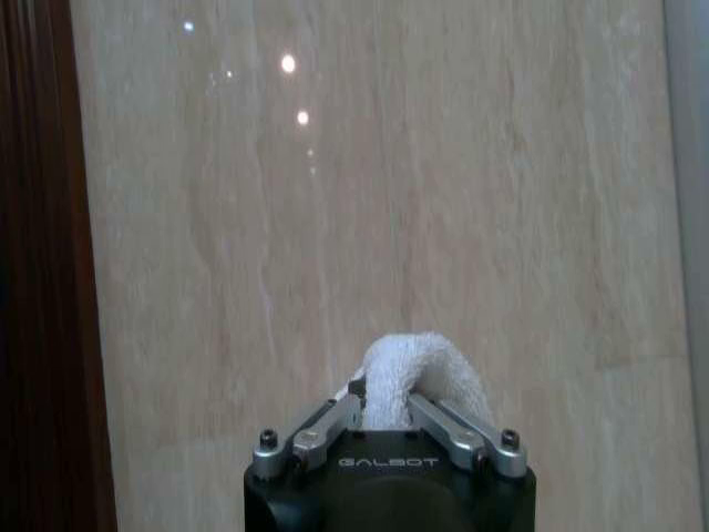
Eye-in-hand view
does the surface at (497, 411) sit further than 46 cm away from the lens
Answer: No
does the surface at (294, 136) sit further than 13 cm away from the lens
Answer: Yes
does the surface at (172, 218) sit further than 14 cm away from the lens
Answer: Yes
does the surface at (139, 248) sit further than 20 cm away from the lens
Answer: Yes
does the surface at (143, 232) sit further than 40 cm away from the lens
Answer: No
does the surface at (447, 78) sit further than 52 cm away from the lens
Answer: No
